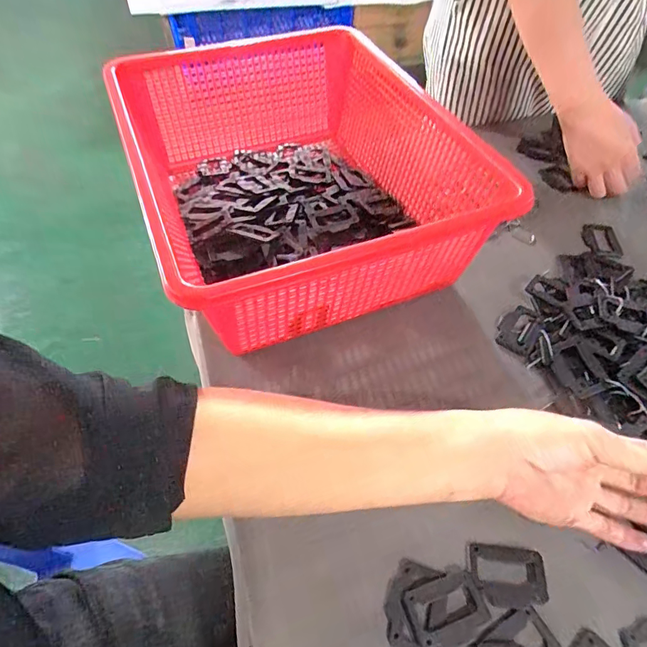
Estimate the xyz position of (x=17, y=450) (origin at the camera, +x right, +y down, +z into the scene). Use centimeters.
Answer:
(-13.5, 5.6, 19.9)

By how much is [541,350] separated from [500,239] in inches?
6.79

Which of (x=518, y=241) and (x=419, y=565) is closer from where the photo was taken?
(x=419, y=565)

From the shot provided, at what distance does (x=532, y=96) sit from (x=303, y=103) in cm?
35.6

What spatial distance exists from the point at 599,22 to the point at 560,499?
0.63 metres

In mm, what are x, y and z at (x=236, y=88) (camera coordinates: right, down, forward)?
(-119, -319, 614)

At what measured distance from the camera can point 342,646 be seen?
294 millimetres

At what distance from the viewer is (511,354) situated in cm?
43.2

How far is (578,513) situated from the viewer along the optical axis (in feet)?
0.96

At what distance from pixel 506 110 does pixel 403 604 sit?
68.6 centimetres

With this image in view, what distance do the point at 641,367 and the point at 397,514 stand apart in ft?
0.84

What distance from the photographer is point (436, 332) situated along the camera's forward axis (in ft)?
1.44

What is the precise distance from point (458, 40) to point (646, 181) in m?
0.32

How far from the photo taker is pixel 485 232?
0.41m

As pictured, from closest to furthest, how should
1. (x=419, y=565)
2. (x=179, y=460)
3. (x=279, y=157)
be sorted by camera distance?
(x=179, y=460) → (x=419, y=565) → (x=279, y=157)

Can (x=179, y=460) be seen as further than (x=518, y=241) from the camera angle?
No

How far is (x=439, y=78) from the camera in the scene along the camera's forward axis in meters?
0.69

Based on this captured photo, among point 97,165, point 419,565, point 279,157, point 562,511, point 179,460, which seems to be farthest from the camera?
point 279,157

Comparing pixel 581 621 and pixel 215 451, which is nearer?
pixel 215 451

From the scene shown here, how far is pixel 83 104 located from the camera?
32.4cm

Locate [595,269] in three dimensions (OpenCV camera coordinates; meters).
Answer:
(0.299, -0.059, 0.496)

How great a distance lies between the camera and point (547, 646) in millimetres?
291

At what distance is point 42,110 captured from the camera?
0.34 metres
